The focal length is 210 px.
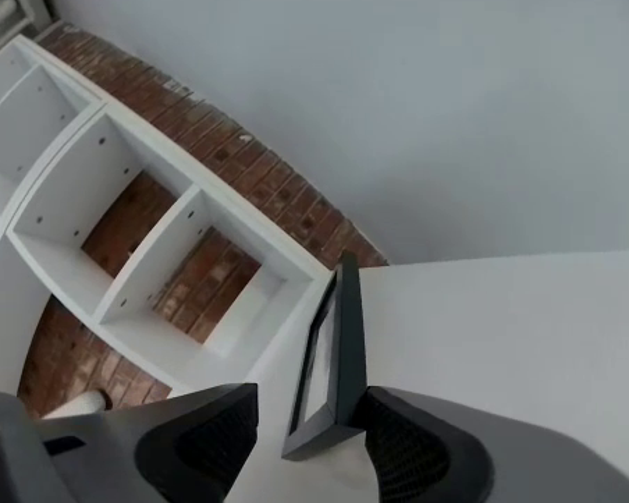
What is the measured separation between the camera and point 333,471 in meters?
0.097

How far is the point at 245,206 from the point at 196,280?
0.356 meters

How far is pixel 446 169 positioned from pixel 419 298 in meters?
0.373

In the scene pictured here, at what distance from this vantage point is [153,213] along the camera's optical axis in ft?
1.716

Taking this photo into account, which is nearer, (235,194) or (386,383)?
(386,383)

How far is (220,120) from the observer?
24.91 inches

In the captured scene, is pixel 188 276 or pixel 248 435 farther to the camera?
pixel 188 276

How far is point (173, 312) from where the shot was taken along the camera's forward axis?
1.663 feet

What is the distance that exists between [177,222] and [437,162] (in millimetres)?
502

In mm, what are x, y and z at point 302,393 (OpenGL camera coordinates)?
(-11, -139, -179)

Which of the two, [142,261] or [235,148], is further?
[235,148]

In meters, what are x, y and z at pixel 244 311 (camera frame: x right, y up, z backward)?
(-0.181, -0.151, -0.507)

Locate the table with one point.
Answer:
[515, 339]

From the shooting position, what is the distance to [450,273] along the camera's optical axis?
0.156 meters

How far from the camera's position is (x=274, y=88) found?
47.3 cm

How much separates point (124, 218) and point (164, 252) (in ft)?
1.110

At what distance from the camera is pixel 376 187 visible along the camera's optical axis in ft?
1.874

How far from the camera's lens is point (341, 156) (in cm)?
55.6
